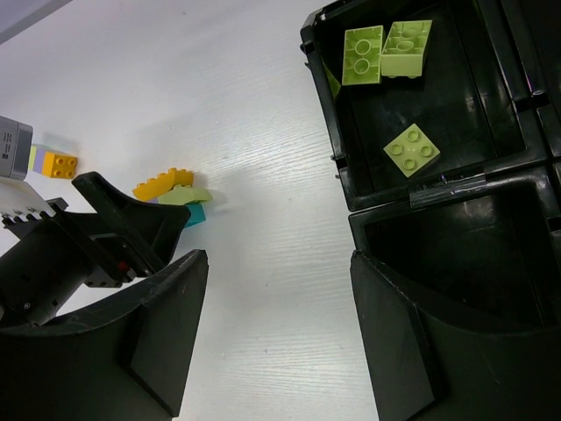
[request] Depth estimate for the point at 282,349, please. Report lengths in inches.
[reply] Roughly 13.7 inches
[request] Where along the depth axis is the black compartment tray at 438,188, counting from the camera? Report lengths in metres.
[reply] Roughly 0.216 metres
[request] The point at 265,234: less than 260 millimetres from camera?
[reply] No
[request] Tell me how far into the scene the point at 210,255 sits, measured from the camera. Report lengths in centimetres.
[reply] Roughly 38.1 centimetres
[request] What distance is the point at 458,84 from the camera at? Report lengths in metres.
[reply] Roughly 0.279 metres
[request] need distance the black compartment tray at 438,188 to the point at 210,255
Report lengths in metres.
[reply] Roughly 0.249 metres
